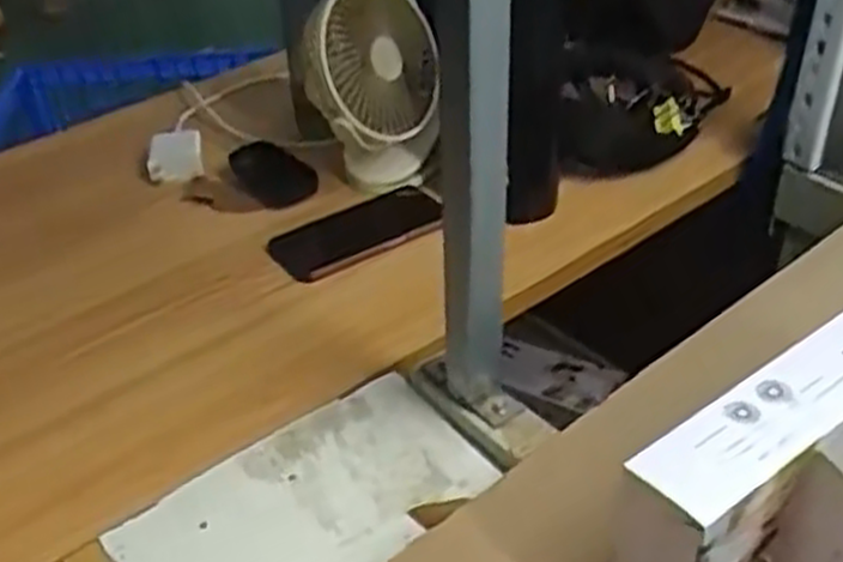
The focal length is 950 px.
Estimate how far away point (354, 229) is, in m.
0.850
